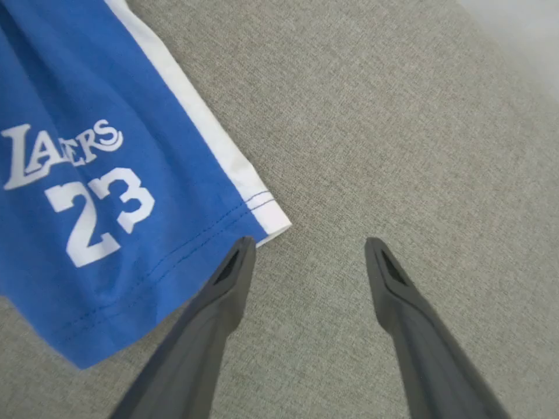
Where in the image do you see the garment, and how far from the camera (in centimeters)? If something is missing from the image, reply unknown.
column 56, row 116, 13.7 centimetres
